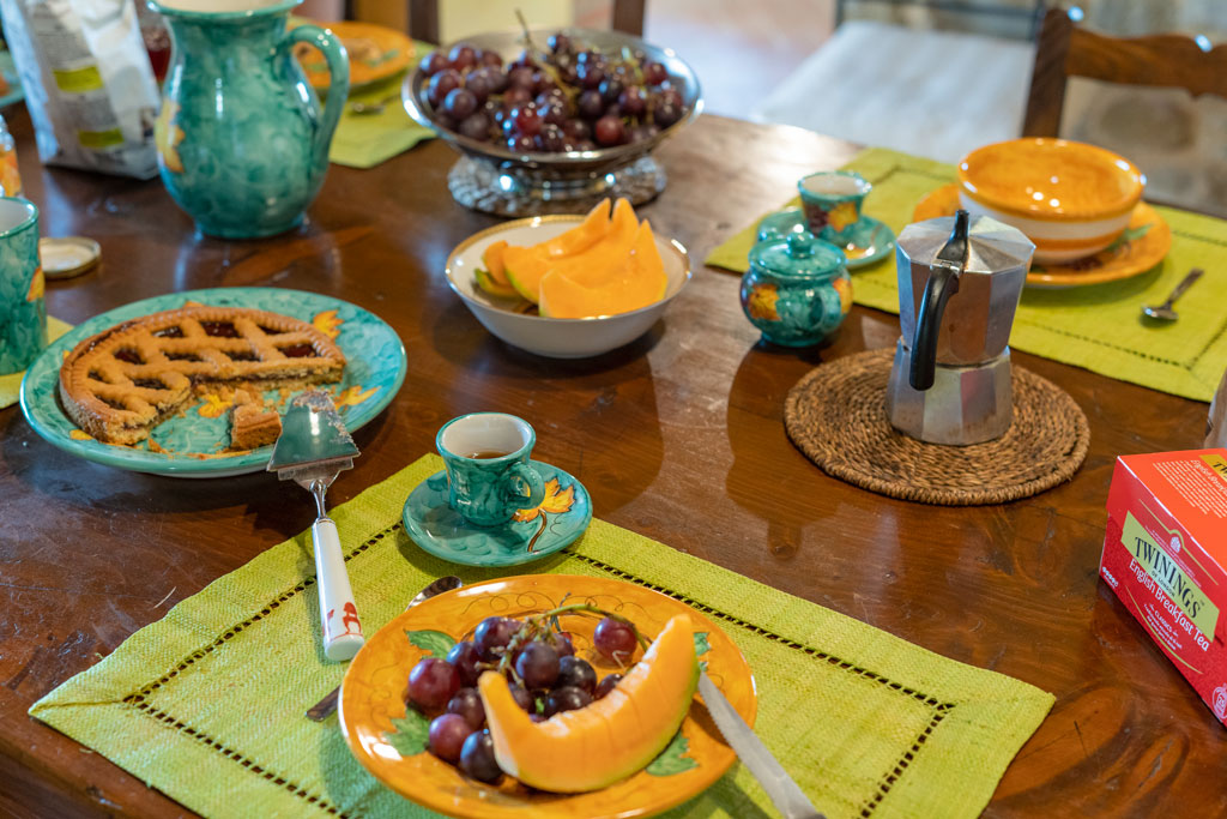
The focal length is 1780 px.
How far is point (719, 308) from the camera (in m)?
1.597
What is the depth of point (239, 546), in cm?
128.6
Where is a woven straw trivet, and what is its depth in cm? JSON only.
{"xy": [922, 467], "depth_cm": 136.1}
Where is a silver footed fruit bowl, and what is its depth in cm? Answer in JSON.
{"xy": [580, 151], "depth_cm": 170.8}
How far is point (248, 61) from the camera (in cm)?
165.5
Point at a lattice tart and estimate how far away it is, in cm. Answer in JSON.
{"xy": [186, 366], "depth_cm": 143.3}
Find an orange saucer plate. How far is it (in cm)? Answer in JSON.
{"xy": [1090, 268], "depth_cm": 161.0}
